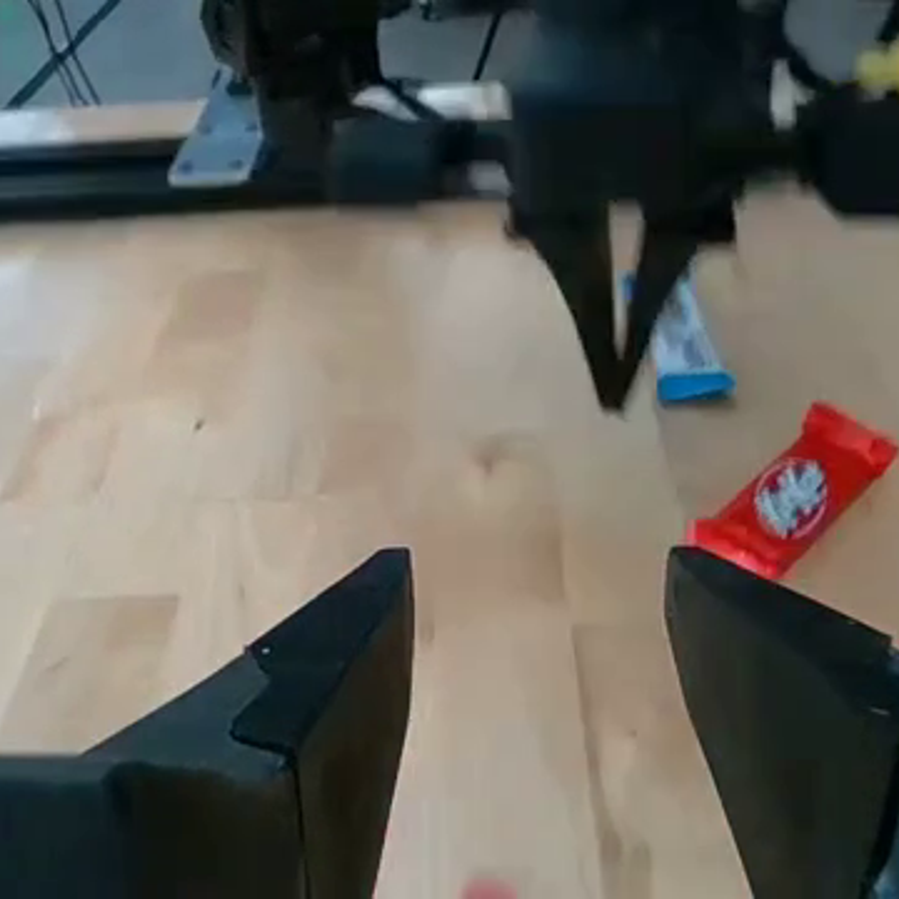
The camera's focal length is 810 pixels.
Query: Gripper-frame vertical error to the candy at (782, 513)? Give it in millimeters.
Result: down: 65 millimetres
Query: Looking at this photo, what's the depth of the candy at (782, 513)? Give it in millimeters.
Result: 296 millimetres
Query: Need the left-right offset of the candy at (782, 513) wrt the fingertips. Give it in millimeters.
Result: right: 106 millimetres
